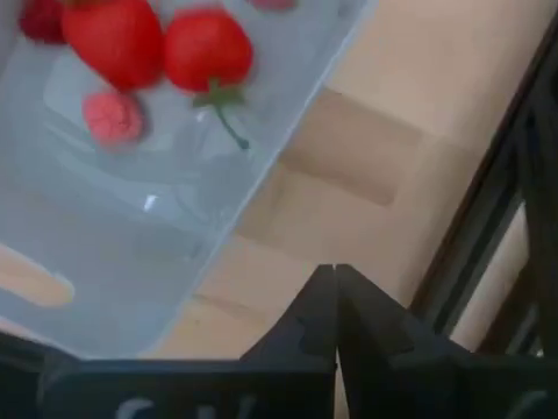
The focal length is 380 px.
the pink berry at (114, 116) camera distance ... 19.6 centimeters
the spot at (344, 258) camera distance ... 22.8 centimeters
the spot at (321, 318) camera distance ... 7.1 centimeters
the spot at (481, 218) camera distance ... 21.2 centimeters
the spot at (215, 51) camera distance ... 18.0 centimeters
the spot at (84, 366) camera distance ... 3.6 centimeters
